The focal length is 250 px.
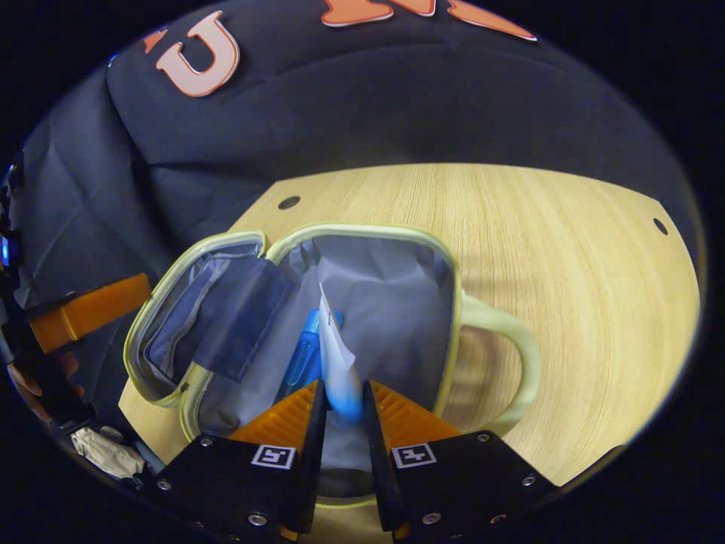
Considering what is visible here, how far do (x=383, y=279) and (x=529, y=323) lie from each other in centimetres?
17.4

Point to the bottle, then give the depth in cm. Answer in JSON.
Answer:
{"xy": [304, 355], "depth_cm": 21.1}

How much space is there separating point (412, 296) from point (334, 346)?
147 mm

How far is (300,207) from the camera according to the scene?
17.90 inches

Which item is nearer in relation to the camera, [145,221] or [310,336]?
[310,336]

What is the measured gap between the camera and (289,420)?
9.1 centimetres

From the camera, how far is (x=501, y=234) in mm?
284

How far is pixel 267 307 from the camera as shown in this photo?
0.805 feet

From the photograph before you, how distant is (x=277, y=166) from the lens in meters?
0.507

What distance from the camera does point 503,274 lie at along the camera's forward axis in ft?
0.813

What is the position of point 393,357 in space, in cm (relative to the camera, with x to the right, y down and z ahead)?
(3.1, 9.1, 21.6)

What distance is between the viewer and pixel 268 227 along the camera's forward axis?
443mm

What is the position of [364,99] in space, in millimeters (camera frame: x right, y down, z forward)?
(12, -337, 318)

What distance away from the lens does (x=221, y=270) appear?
1.083 ft

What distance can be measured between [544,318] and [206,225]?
867mm

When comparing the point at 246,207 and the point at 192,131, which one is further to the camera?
the point at 246,207

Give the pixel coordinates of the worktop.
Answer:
(572, 248)

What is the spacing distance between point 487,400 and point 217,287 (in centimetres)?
36.9

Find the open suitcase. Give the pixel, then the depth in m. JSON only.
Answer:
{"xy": [375, 302], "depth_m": 0.264}
